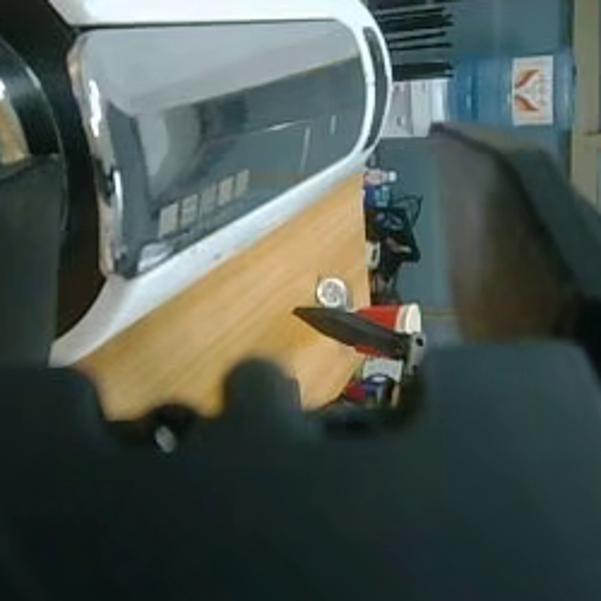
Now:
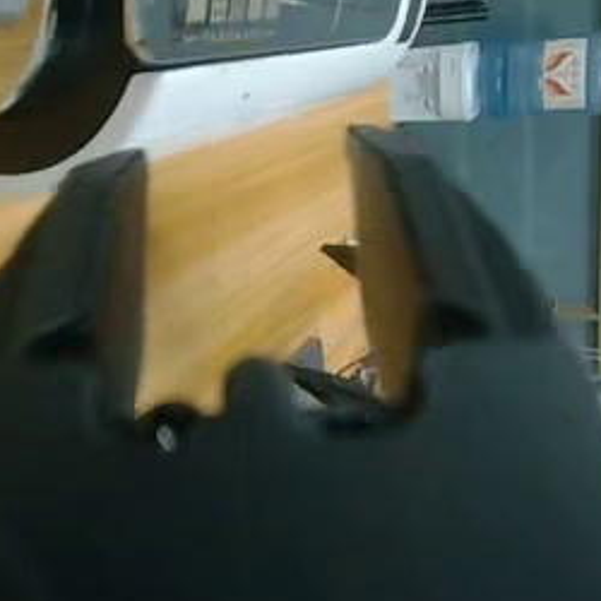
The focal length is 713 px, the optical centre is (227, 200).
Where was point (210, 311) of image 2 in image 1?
[188, 364]
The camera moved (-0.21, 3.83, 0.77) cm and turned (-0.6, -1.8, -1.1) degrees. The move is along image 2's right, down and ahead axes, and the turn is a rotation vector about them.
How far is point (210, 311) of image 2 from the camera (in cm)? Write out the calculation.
Same point in image 1: (188, 364)
Lens distortion: small
Without the rotation = (188, 364) rotated by (0.6, 1.8, 1.1) degrees = (207, 355)
Disparity in y = 355 - 311 = 44 px
Pixels from centre = 355 - 200 = 155 px
Depth = (focal length * move down - pixels from centre * move ahead) / disparity = (713 * 3.83 - 155 * 0.77) / 44 = (2730.79 - 119.35) / 44 = 2611.44 / 44 = 59.4 cm
